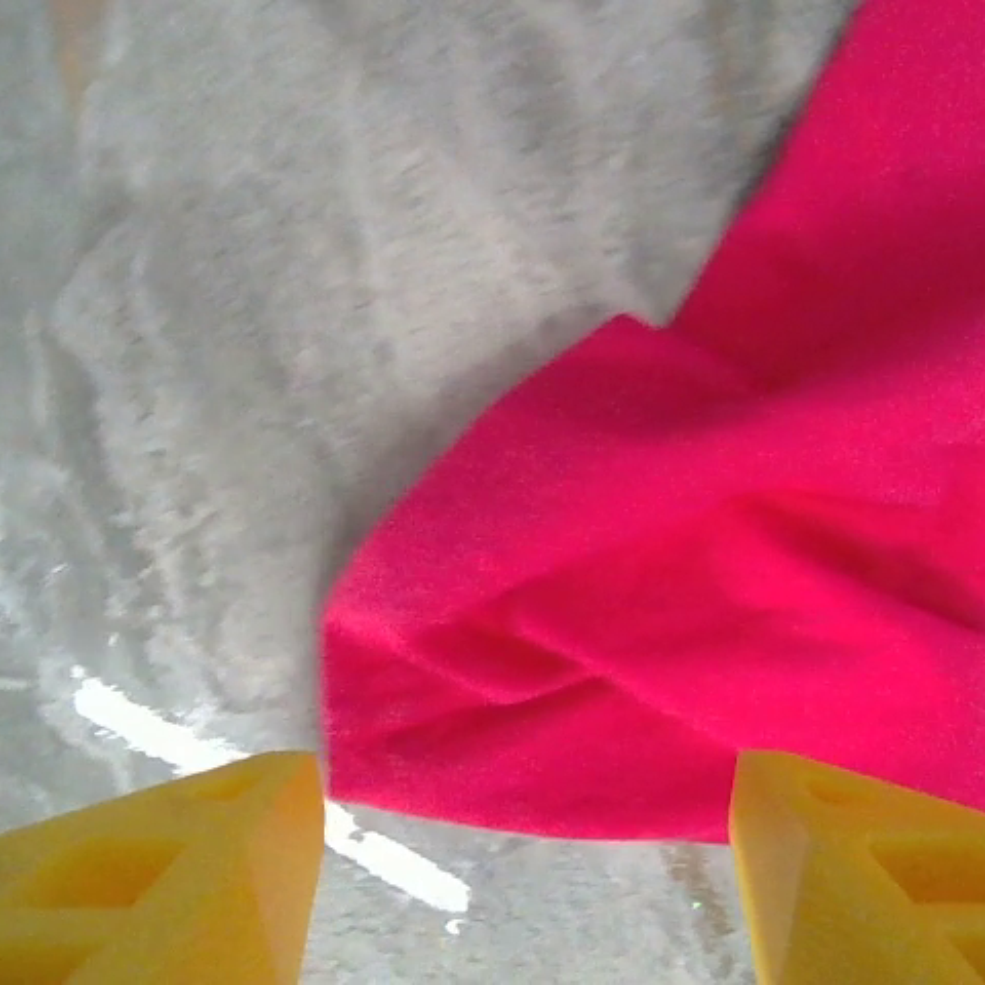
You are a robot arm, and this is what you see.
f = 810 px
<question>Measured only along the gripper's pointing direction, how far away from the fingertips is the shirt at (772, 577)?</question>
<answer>roughly 7.8 centimetres</answer>
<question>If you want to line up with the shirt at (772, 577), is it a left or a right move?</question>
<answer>right</answer>
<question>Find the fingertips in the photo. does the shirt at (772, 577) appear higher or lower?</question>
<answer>higher</answer>
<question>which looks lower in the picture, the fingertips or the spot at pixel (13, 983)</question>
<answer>the spot at pixel (13, 983)</answer>
